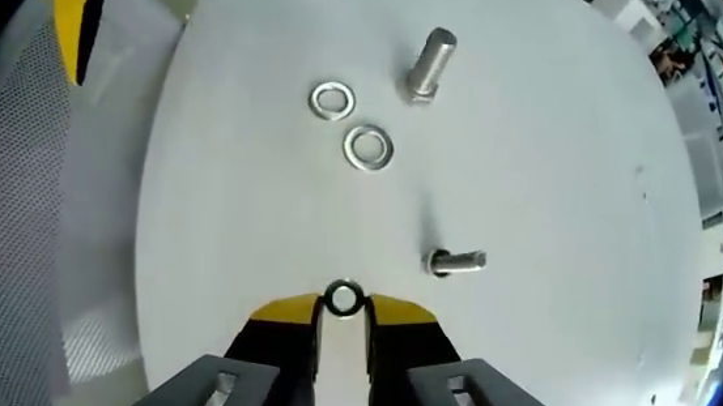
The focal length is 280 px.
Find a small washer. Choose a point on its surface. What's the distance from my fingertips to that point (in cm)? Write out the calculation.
Where the fingertips would meet: at (341, 301), depth ≈ 12.5 cm
Small washer: at (331, 85), depth ≈ 21.1 cm
Forward = object depth − fingertip depth = 21.1 − 12.5 = 8.6 cm
Right of the fingertips ≈ -0.5 cm
Down from the fingertips ≈ -13.3 cm
Distance = √(forward² + right² + down²) = √(8.6² + (-0.5)² + (-13.3)²) = 15.8 cm
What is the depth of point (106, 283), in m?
0.155
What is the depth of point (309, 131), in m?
0.198
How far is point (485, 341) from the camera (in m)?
0.151
